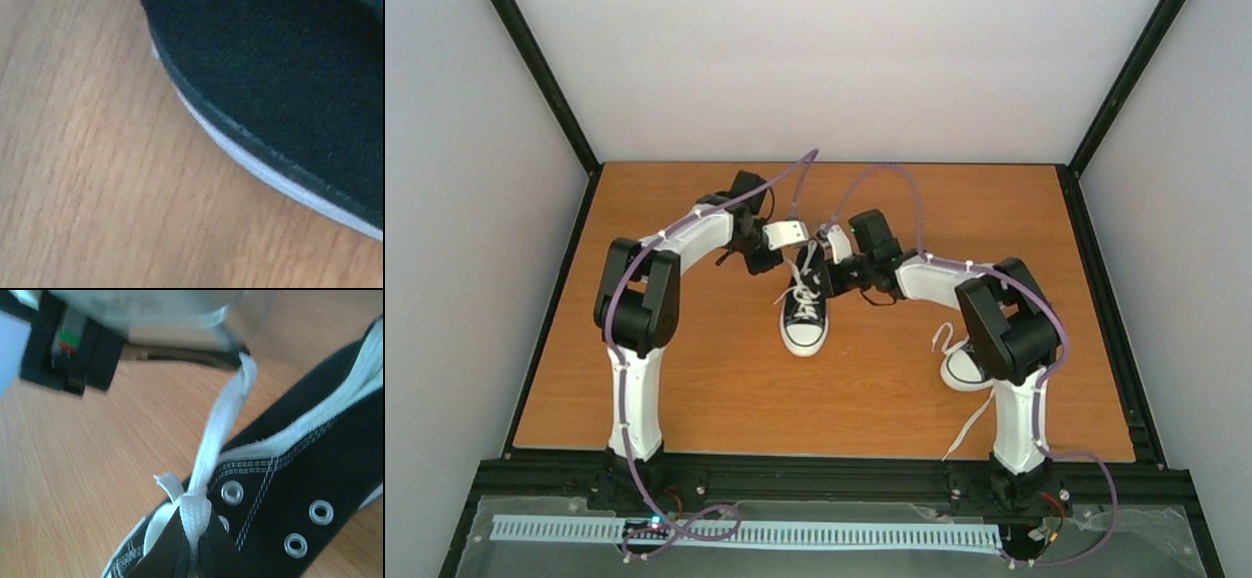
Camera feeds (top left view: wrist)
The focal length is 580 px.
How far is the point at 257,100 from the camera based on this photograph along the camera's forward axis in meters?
0.091

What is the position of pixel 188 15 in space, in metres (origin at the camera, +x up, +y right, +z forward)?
(0.020, 0.000, 0.095)

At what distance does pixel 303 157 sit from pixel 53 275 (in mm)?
72

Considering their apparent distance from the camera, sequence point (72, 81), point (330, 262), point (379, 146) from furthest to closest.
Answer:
point (72, 81) → point (330, 262) → point (379, 146)

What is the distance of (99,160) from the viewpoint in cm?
13.4

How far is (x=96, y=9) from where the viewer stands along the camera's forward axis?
13.7cm

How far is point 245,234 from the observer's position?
0.123 m

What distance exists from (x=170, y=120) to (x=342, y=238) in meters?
0.045

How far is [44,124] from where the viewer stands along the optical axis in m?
0.139

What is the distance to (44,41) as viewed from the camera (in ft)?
0.460

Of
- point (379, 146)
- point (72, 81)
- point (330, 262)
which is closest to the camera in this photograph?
point (379, 146)

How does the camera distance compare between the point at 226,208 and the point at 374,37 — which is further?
the point at 226,208

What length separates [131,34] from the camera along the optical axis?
13.4cm

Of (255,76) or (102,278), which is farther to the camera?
(102,278)

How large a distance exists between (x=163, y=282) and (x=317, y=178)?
5.3 centimetres

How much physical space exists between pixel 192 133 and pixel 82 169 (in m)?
0.027

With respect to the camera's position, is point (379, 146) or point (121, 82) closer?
point (379, 146)

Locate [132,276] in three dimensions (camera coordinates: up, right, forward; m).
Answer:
(-0.030, -0.013, 0.129)

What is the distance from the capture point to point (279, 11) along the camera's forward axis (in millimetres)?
90

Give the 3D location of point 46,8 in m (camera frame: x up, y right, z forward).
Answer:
(0.030, -0.032, 0.141)

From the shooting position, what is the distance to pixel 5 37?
0.470 ft
